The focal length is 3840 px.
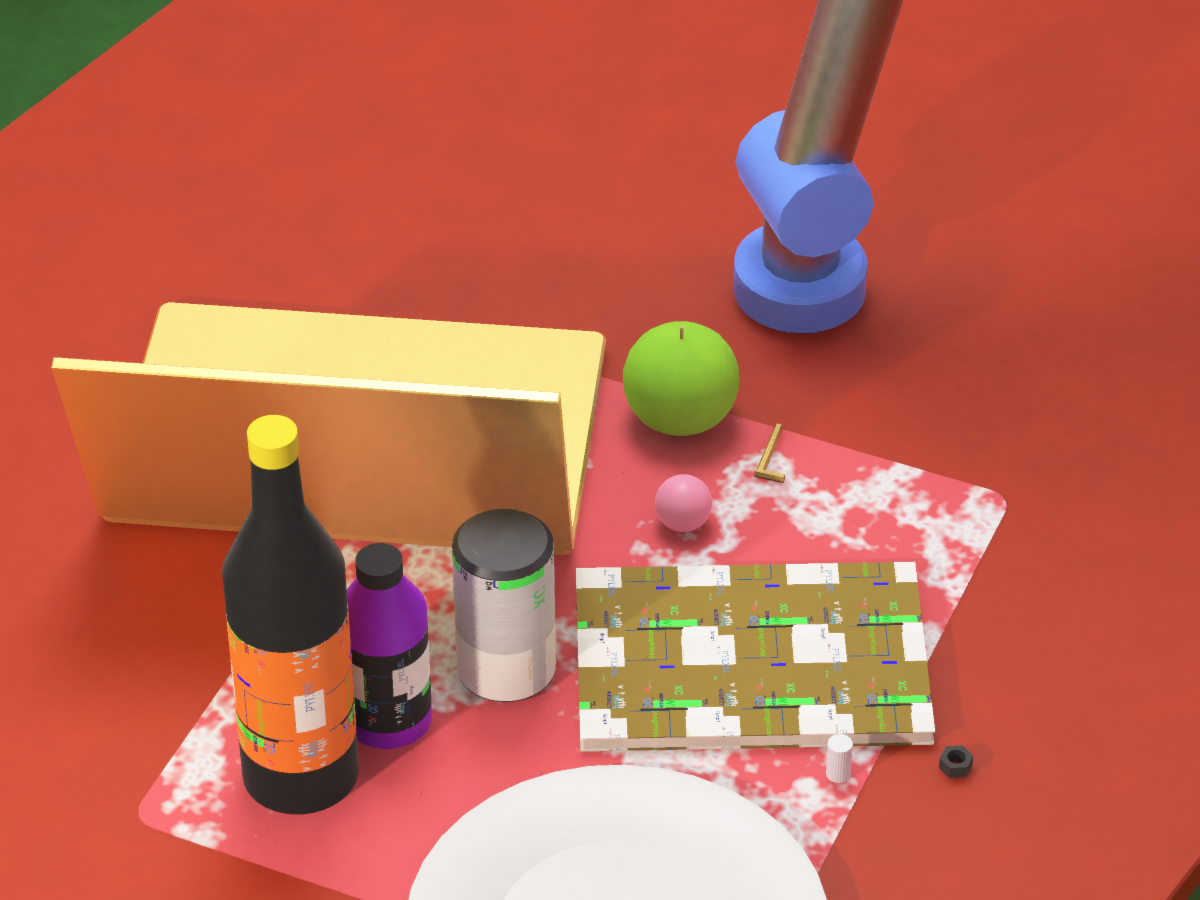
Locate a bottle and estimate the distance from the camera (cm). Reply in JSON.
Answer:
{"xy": [388, 651], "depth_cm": 245.5}

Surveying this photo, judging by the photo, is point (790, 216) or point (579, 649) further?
point (790, 216)

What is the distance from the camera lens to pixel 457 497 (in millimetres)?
2589

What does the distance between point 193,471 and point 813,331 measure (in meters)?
0.49

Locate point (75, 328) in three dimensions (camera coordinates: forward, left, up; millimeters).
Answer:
(2825, 386, 89)

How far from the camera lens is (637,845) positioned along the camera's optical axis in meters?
2.45

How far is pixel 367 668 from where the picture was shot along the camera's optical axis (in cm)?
246.7

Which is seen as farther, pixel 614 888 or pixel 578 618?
pixel 578 618

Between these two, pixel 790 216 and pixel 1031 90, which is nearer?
pixel 790 216

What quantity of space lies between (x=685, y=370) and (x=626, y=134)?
1.191 feet

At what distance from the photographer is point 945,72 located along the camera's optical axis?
9.997ft

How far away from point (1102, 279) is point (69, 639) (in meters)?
0.82

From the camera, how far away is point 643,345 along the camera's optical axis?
270.4 centimetres

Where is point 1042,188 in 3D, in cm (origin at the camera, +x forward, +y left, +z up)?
(294.0, -33.9, 20.0)

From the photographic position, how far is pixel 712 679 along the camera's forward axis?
2.54 meters

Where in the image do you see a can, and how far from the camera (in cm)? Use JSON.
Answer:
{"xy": [504, 604], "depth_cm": 247.9}

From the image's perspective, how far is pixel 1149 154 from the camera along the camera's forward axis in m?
2.97

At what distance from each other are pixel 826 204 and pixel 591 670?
0.41m

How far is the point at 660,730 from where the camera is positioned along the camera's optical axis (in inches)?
98.84
